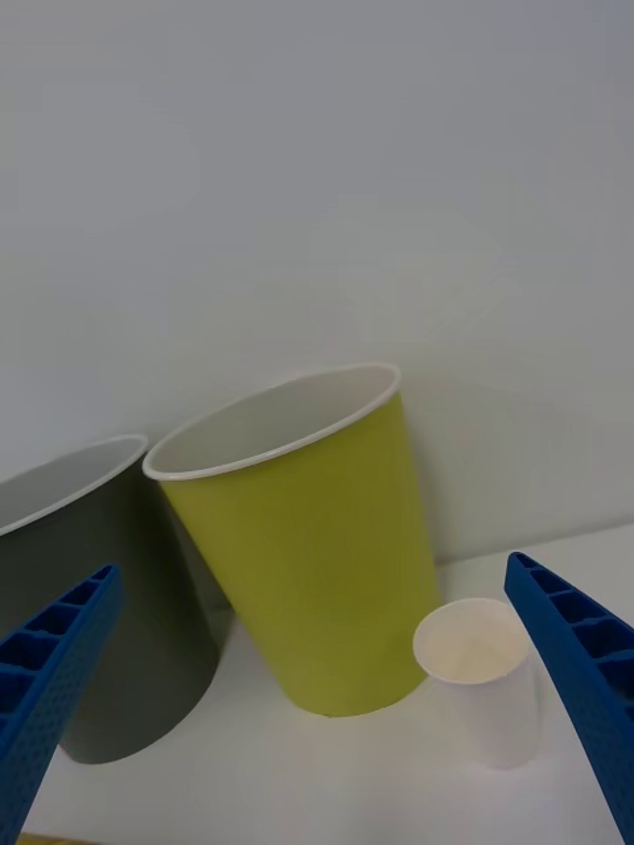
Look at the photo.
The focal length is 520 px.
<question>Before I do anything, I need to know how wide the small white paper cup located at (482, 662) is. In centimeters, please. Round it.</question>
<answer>around 6 cm</answer>
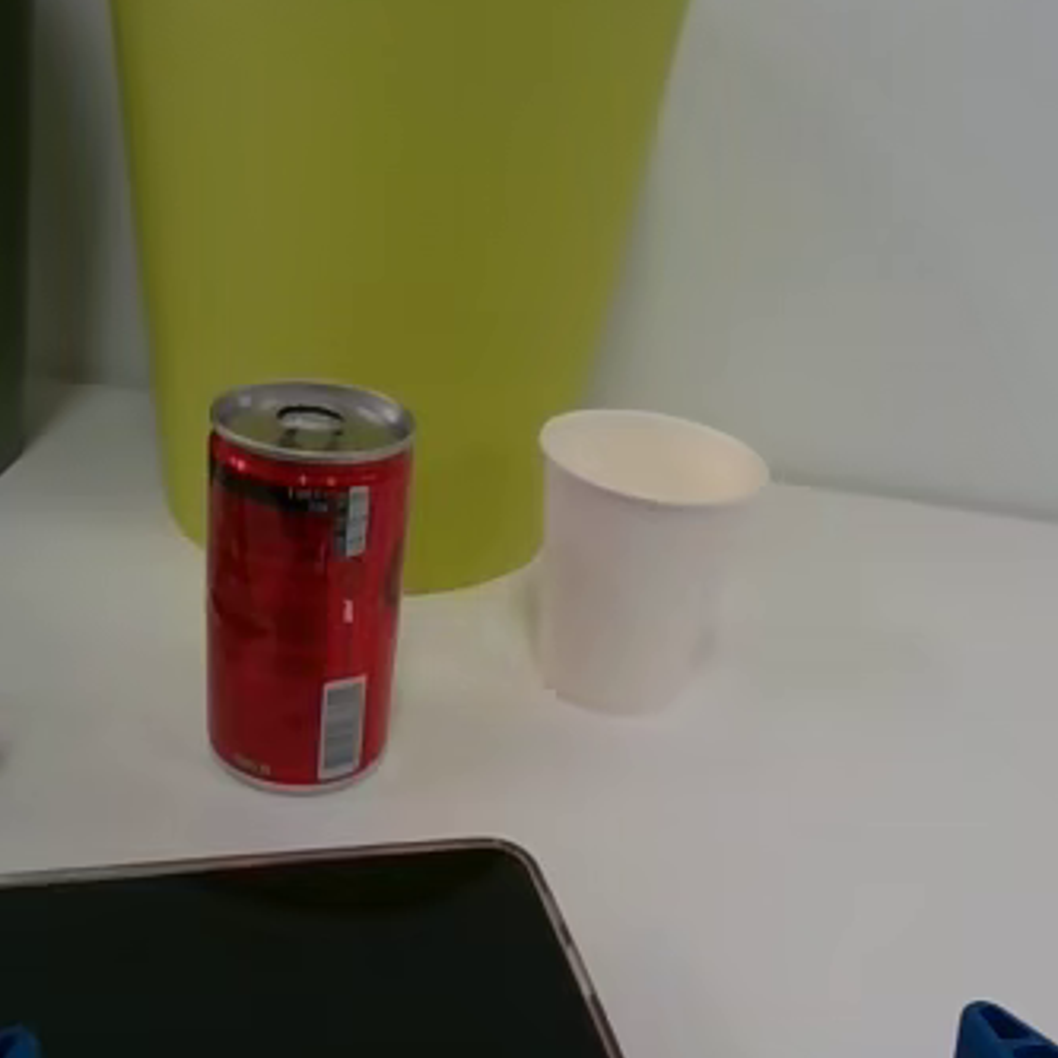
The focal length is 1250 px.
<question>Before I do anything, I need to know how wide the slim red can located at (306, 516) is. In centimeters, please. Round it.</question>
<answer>around 5 cm</answer>
